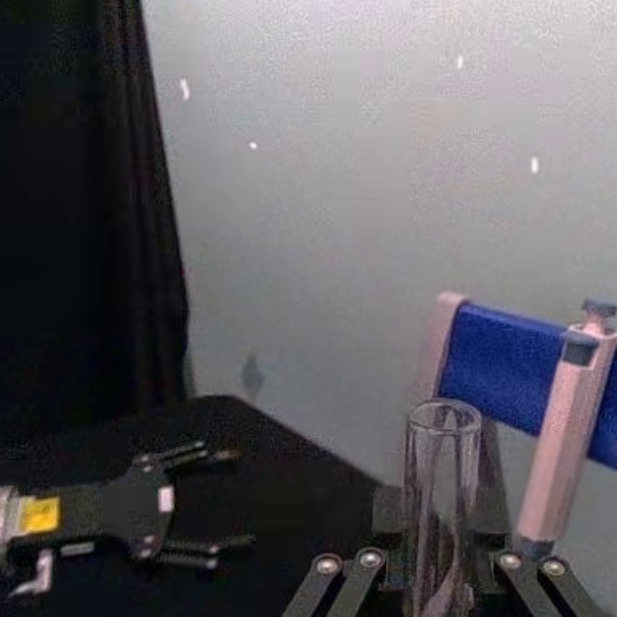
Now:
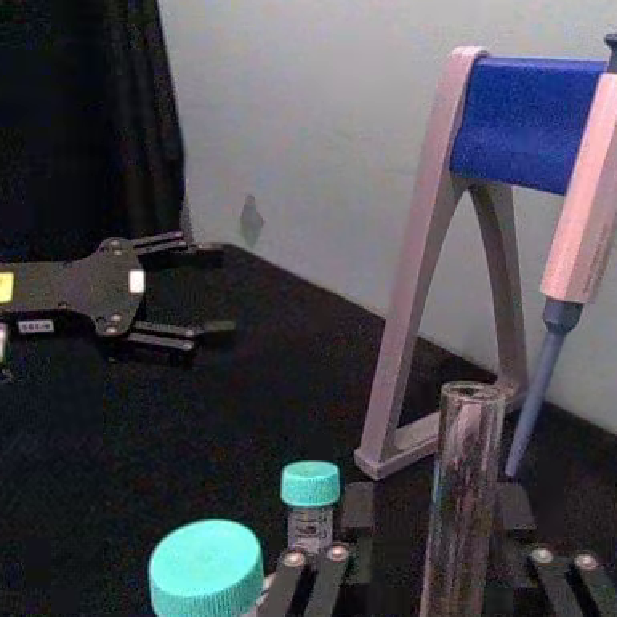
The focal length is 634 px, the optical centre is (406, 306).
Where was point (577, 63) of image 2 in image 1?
[543, 325]
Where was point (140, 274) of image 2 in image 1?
[168, 491]
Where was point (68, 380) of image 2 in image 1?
[86, 563]
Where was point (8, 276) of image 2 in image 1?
[55, 502]
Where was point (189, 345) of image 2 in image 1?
[214, 562]
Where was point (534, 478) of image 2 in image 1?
out of view
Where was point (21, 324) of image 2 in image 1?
[64, 548]
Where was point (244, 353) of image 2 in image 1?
[250, 526]
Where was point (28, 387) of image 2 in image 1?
hidden
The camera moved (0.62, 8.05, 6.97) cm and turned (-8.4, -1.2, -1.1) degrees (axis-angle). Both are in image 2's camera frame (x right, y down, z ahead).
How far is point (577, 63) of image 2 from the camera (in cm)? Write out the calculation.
In image 1: (543, 325)
Lens distortion: small
Without the rotation = (543, 325) rotated by (8.4, 1.2, 1.1) degrees = (558, 234)
Parallax in y = 234 - 63 = 171 px
Pixels from centre = 234 - 306 = -72 px
Depth = (focal length · move down - pixels from centre · move ahead) / parallax = (634 · 8.05 - (-72) · 6.97) / 171 = (5103.7 - (-501.84)) / 171 = 5605.54 / 171 = 32.8 cm
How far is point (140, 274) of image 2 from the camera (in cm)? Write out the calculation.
In image 1: (168, 491)
Lens distortion: small
Without the rotation = (168, 491) rotated by (8.4, 1.2, 1.1) degrees = (187, 388)
Parallax in y = 388 - 274 = 114 px
Pixels from centre = 388 - 306 = 82 px
Depth = (focal length · move down - pixels from centre · move ahead) / parallax = (634 · 8.05 - 82 · 6.97) / 114 = (5103.7 - 571.54) / 114 = 4532.16 / 114 = 39.8 cm
